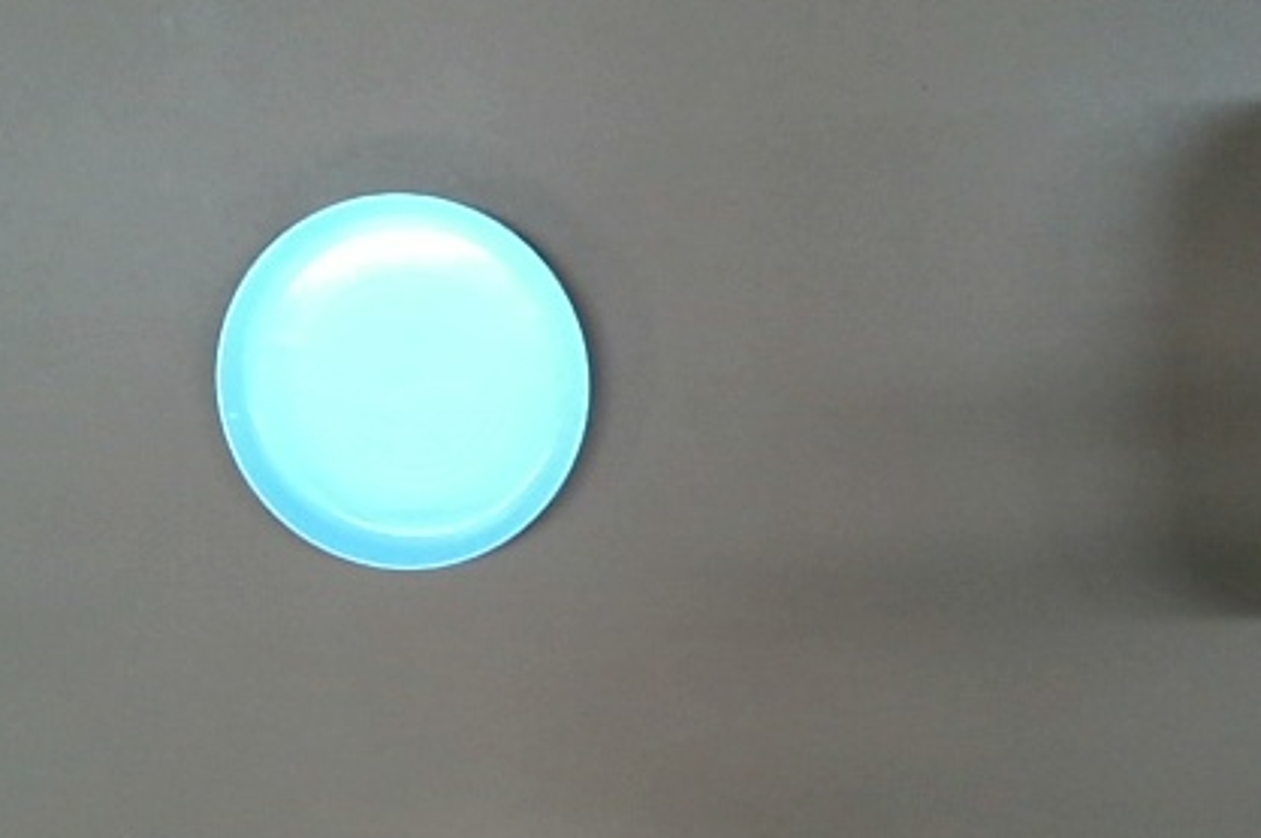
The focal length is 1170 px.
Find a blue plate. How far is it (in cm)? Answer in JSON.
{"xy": [399, 357], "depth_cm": 58.6}
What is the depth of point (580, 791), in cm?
62.6
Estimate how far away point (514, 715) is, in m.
0.620
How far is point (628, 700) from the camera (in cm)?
61.7
